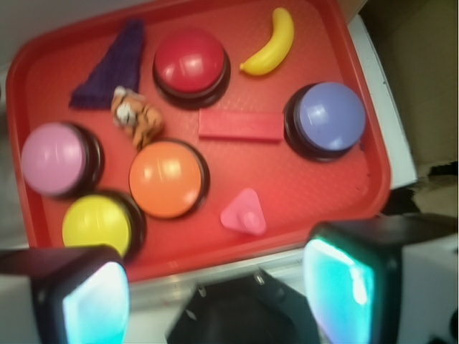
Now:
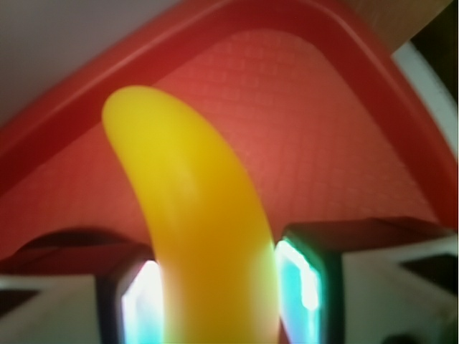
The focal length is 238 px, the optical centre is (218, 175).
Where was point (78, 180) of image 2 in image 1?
[212, 23]
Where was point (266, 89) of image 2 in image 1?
[292, 19]
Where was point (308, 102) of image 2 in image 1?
[306, 29]
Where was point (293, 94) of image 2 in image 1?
[302, 24]
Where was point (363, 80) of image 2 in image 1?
[330, 28]
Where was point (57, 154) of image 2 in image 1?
[207, 12]
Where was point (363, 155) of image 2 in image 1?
[321, 55]
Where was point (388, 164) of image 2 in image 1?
[329, 63]
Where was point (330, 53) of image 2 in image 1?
[322, 15]
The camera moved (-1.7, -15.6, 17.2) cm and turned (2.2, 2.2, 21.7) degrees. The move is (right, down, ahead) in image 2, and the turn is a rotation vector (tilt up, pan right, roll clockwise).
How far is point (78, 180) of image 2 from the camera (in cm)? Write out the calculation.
Same point in image 1: (212, 23)
Lens distortion: too large to triangulate
Depth by eye ≈ 10.8 cm
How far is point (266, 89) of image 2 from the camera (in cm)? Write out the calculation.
Same point in image 1: (292, 19)
Lens distortion: too large to triangulate
Depth by eye ≈ 11.3 cm
